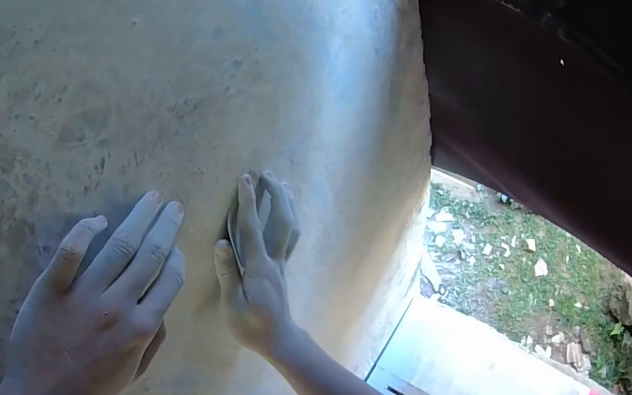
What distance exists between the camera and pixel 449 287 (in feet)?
6.890

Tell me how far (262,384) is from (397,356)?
950 mm

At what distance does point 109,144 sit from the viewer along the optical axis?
0.219 meters

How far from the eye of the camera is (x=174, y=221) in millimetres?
264

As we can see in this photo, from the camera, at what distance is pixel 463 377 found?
124.6 cm

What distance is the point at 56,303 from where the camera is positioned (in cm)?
18.2

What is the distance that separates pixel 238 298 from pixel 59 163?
0.683 feet

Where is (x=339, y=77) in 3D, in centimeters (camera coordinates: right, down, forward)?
(2.9, -13.8, 43.3)

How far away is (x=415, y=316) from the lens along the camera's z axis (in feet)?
4.871

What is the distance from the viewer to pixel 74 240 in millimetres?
187

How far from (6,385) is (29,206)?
0.113 m

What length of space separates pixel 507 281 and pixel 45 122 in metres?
2.372

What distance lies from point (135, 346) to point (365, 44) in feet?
1.363

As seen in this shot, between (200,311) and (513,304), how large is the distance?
210.4cm

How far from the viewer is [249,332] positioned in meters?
0.347

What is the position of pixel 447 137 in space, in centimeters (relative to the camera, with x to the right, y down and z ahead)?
(27.8, -13.4, 79.0)

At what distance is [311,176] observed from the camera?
0.457m

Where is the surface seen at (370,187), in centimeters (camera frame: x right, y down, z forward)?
(8.7, -1.7, 62.5)
